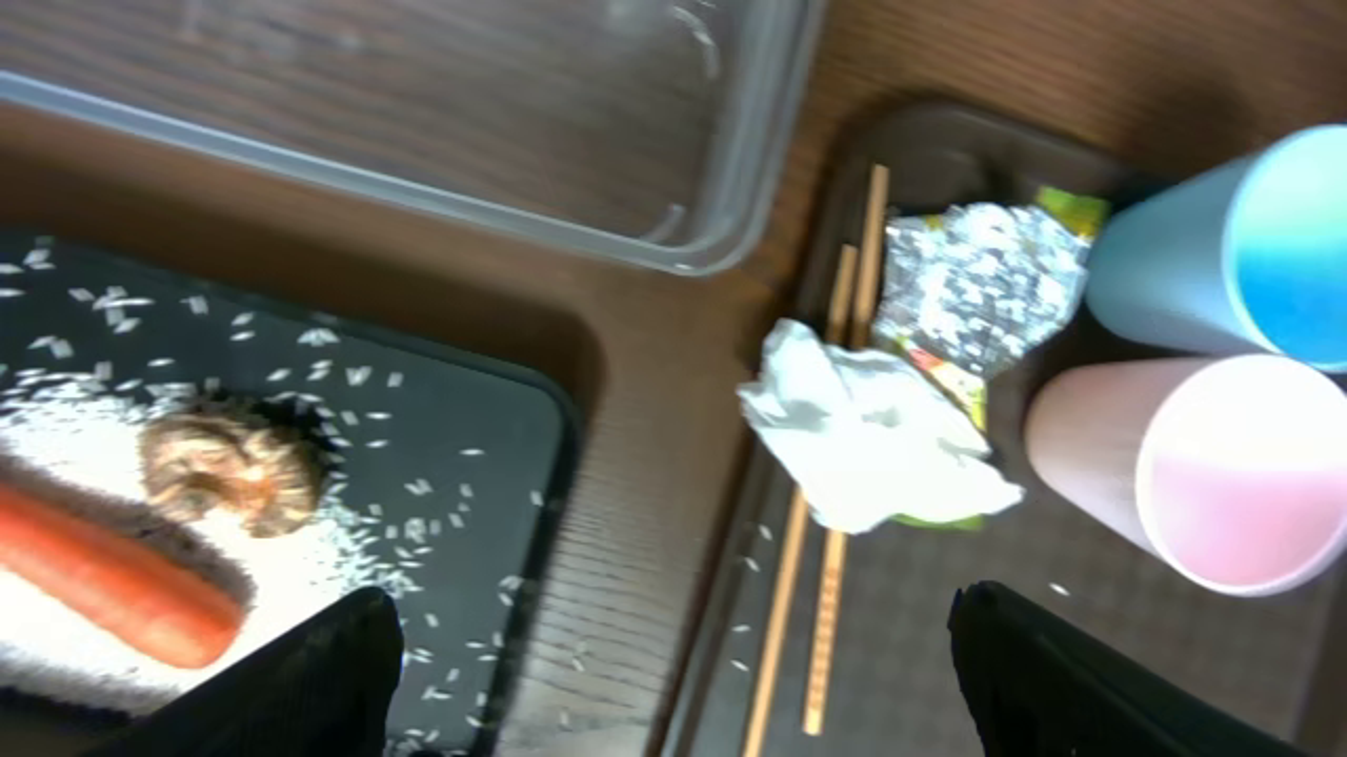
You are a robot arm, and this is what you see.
Which one is more in the foreground, the pink cup @ column 1190, row 444 or the light blue cup @ column 1217, row 261? light blue cup
Do you know how wide the white napkin @ column 880, row 451 is (centimeters)? Leave out the unit. 6.4
what is distance of the white napkin @ column 880, row 451 to the camera
Measure in centimeters. Leave out the unit. 25.5
The white napkin @ column 880, row 451, length end to end (centimeters)? Leave out the unit. 9.8
